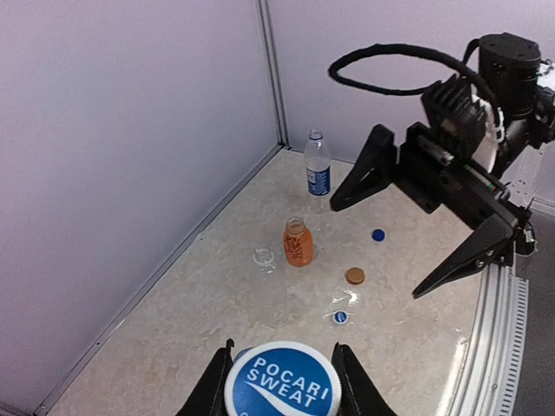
Does the point at column 309, row 219 sit beyond the 2000 mm mark from the camera? Yes or no?
Answer: no
Distance from camera to the point at column 378, row 258 minus distance to the point at column 516, row 71: what is it in mm? No need to be exact.
Answer: 497 mm
Depth reading at the point at column 509, row 367 in mm? No need to be exact.
Answer: 419 mm
How far into the scene is the point at column 379, row 211, counting from the camera in mm? No need to be exact.
Answer: 786 mm
